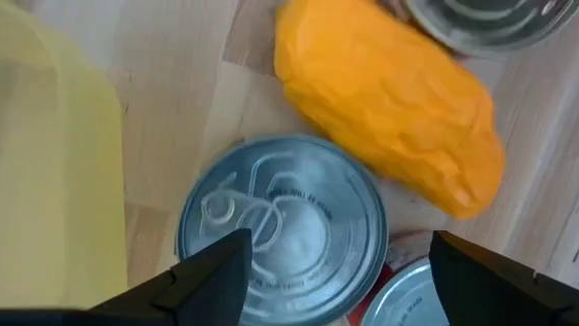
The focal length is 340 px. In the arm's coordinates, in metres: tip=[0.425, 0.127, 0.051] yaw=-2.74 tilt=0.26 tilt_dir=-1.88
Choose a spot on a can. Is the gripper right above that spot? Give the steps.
Can: at (278, 231)
Spot straight below the gripper: (321, 218)
Offset right in the picture ≈ -0.018 m
Offset up in the picture ≈ -0.005 m
Picture right, in the arm's axes = (cos(yaw), sin(yaw)) = (cos(-2.74), sin(-2.74)) = (-0.920, -0.391)
Picture up, in the arm's axes = (-sin(yaw), cos(yaw)) = (0.391, -0.920)
Move = offset right * picture right + offset up * picture up = -0.018 * (-0.920, -0.391) + (-0.005) * (0.391, -0.920) = (0.015, 0.012) m
Goal = tip + move = (0.425, 0.127) + (0.015, 0.012) = (0.440, 0.139) m
Distance to move = sqrt(0.015^2 + 0.012^2) = 0.019 m
Lined up (within 0.02 m)? 0.019 < 0.02, so yes
